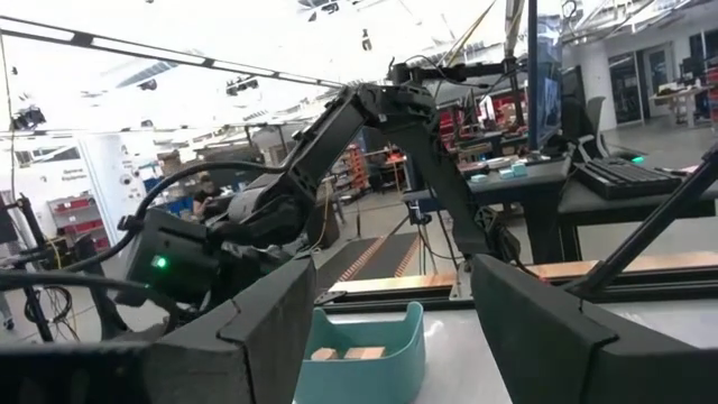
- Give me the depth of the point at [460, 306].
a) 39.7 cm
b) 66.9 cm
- b
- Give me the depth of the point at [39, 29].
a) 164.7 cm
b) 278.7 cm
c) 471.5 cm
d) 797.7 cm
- b
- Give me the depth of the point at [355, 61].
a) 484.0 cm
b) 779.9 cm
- a
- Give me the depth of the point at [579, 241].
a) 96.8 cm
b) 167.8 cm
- a
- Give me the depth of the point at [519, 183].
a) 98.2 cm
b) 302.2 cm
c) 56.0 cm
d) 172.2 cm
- a
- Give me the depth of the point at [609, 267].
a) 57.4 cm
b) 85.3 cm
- a
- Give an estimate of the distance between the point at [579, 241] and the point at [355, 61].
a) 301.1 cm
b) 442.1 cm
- b
